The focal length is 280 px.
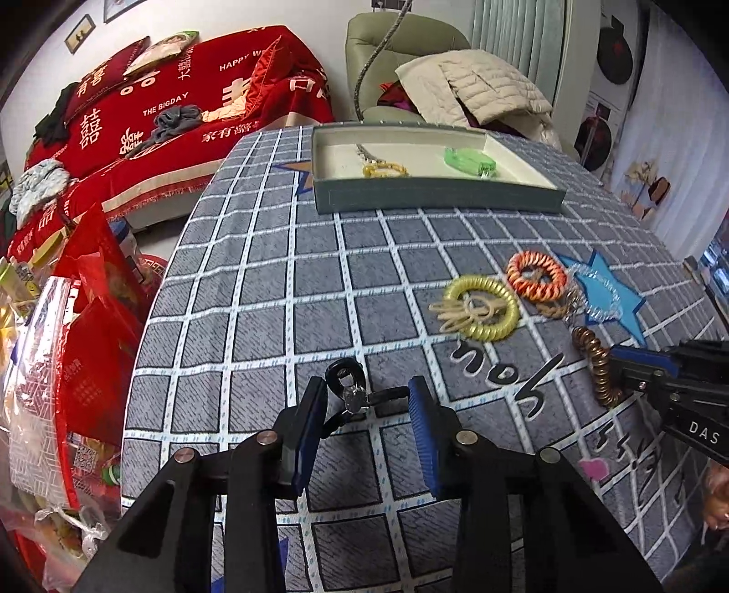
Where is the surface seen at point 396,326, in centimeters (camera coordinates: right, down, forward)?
(1.7, 0.9, 17.0)

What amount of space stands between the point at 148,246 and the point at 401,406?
149.3 centimetres

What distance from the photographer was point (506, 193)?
24.9 centimetres

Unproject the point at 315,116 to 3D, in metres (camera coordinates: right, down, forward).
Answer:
(-0.185, -0.686, 0.800)

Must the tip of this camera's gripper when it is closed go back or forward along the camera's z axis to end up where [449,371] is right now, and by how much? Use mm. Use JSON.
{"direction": "forward", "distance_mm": 21}

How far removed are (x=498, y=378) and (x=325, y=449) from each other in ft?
0.336

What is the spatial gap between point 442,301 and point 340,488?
5.08 inches

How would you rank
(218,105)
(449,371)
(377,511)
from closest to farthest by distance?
(377,511), (449,371), (218,105)

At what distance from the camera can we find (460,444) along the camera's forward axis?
7.1 cm

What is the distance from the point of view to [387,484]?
0.371 ft

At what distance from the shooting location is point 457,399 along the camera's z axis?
140 millimetres

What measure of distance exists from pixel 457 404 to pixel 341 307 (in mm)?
91

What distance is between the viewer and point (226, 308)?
0.174m

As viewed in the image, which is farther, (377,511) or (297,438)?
(377,511)

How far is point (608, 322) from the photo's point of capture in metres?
0.174

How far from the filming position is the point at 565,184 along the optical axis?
35.4 centimetres

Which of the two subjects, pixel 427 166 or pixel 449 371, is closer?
pixel 449 371

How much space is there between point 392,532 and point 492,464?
7.3 cm

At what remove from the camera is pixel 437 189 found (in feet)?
0.787

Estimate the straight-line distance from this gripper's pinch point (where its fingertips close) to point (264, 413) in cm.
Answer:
5.6

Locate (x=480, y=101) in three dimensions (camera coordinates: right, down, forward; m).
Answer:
(0.324, -0.604, 0.593)

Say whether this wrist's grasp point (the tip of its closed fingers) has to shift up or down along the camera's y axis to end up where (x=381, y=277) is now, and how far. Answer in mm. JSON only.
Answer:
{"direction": "up", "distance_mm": 59}

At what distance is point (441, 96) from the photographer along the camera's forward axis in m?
0.647

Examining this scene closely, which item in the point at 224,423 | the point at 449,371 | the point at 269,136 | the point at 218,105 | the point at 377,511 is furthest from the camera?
the point at 218,105

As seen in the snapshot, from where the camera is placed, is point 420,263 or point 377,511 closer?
point 377,511

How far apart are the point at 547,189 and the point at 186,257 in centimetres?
37.5

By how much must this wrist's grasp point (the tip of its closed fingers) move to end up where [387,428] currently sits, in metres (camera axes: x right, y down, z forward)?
(0.010, 0.022, 0.000)
